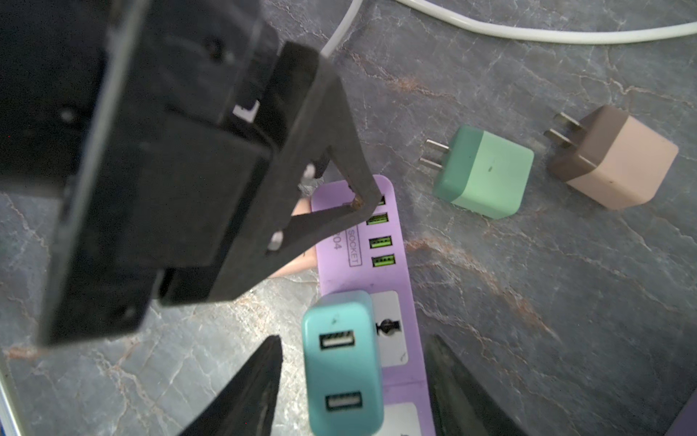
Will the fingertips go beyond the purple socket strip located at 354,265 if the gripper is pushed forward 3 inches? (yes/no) Yes.
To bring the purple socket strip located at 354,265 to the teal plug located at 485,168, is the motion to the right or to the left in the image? Right.
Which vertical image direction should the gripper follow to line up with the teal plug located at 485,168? Up.
